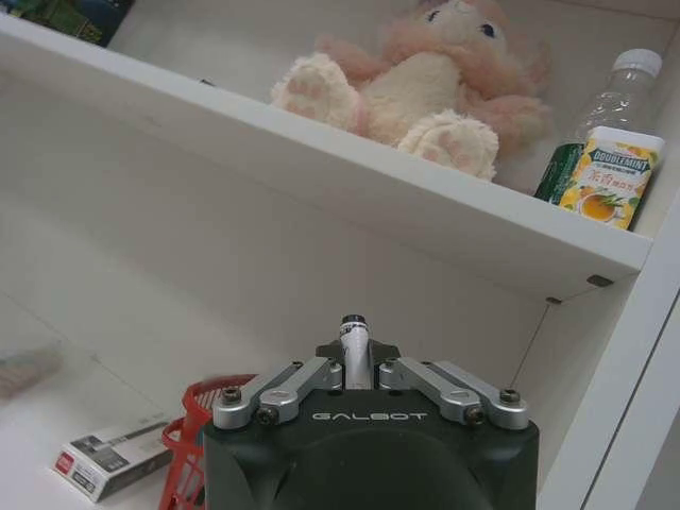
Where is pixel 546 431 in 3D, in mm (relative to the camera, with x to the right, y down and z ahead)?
(124, 102, 241)

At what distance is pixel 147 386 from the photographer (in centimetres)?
55.3

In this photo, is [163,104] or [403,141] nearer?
[403,141]

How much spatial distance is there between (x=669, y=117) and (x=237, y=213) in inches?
18.06

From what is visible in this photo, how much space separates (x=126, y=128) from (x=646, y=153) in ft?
2.179

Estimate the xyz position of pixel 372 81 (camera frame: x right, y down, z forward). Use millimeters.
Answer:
(39, -182, 428)

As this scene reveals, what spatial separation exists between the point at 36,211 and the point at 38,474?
1.573ft

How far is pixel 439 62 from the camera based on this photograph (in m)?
0.400

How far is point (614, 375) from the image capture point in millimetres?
206

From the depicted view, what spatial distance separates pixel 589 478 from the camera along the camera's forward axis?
7.89 inches

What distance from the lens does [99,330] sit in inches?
23.32

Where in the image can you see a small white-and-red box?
(113, 456)

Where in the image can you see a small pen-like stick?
(355, 345)

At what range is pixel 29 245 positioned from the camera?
66.2 cm

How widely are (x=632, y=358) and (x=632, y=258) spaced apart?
0.166ft

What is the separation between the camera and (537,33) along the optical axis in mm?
488

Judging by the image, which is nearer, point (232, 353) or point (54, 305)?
point (232, 353)

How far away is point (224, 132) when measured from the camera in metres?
0.359
